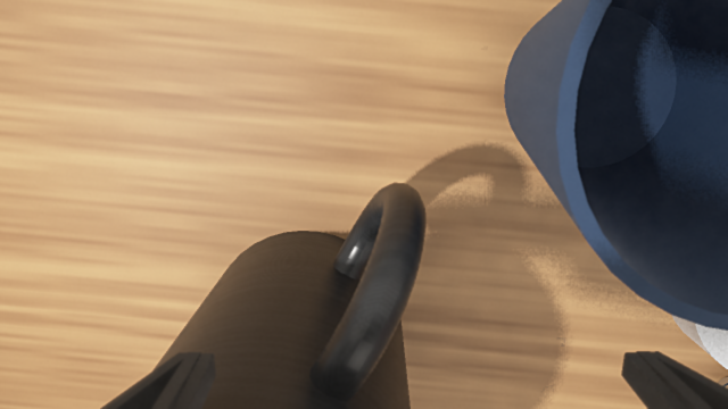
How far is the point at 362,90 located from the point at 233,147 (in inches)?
1.90

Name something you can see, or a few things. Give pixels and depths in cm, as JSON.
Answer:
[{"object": "mug", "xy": [304, 308], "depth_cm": 13.7}, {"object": "cup", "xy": [635, 140], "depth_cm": 18.5}]

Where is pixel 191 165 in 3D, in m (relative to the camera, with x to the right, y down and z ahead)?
(-0.060, -0.014, 0.194)

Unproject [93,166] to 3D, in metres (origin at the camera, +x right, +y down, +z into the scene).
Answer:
(-0.094, -0.013, 0.195)

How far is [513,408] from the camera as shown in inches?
8.44

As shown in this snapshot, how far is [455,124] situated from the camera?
0.620 feet

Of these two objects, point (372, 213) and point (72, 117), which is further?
point (72, 117)

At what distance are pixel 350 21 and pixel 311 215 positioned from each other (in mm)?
67

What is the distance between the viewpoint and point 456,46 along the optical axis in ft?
0.601

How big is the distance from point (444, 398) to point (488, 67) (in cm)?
12.3

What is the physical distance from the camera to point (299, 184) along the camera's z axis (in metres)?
0.195

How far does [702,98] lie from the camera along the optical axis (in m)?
0.169

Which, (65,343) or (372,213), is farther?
(65,343)

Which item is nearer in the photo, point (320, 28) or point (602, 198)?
point (602, 198)

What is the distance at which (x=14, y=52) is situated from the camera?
18.6cm

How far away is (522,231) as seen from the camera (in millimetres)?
198

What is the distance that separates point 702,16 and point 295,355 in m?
0.143

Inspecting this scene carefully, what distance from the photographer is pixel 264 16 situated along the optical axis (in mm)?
182
